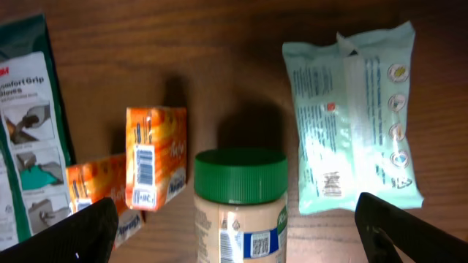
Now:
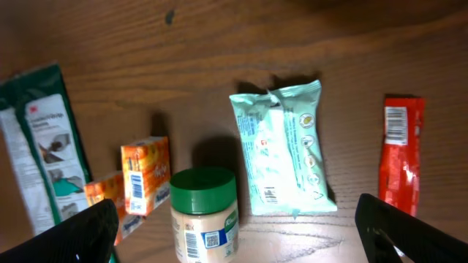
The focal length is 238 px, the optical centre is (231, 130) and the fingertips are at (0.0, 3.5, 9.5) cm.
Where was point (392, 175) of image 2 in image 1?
out of view
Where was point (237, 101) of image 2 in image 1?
[292, 53]
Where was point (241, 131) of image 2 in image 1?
[298, 92]
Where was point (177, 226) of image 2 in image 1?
[206, 225]
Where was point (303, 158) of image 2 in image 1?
[388, 127]
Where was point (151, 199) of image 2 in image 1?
[163, 188]
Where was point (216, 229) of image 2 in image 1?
[266, 228]
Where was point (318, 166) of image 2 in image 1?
[406, 140]
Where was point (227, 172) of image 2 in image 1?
[273, 151]
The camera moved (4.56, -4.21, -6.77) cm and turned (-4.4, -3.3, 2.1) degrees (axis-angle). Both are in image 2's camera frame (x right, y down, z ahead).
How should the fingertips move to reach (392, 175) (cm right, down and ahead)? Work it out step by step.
Match in image 1: out of view, so can't triangulate
Estimated depth ≈ 21.2 cm
Right of the camera ≈ 14.5 cm
Down from the camera ≈ 4.1 cm
Offset = (right, down, depth) − fingertips = (14.5, 4.1, 21.2) − (0.0, 3.5, 9.5) = (14.5, 0.6, 11.7) cm
Would the fingertips close on that exact spot? no
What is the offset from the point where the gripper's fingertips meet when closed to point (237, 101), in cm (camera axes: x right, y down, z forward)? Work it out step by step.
Match in image 1: (292, 53)
Lens distortion: small
Without the rotation = (292, 53) rotated by (4.4, 3.3, -2.1) degrees = (306, 28)
Parallax in y = 28 − 101 = -73 px
Pixels from centre = 28 − 130 = -102 px
Depth = (focal length × move down − pixels from centre × move ahead) / parallax = (238 × (-4.21) − (-102) × (-6.77)) / (-73) = (-1001.98 − 690.54) / (-73) = -1692.52 / (-73) = 23.2 cm
Right of the camera = (x − centre x) × depth / focal length = (237 − 231) × 23.2 / 238 = 0.6 cm
Down from the camera = (y − centre y) × depth / focal length = (101 − 130) × 23.2 / 238 = -2.8 cm
Offset = (right, down, depth) − fingertips = (0.6, -2.8, 23.2) − (0.0, 3.5, 9.5) = (0.6, -6.3, 13.7) cm
Would the fingertips close on that exact spot? no
